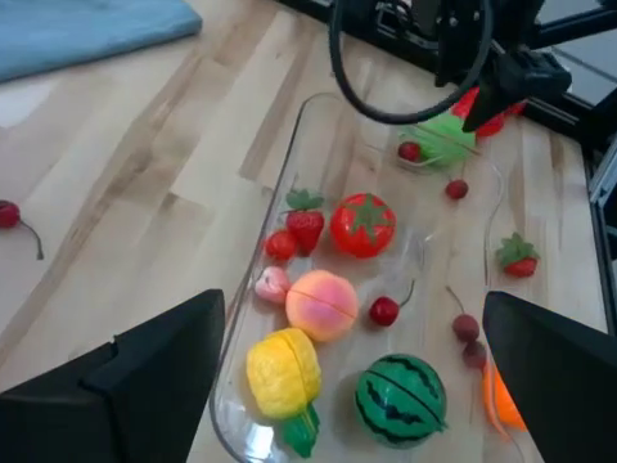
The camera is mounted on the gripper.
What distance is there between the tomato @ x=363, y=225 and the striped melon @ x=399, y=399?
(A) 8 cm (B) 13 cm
(B)
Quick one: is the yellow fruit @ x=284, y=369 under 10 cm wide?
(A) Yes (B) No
(A)
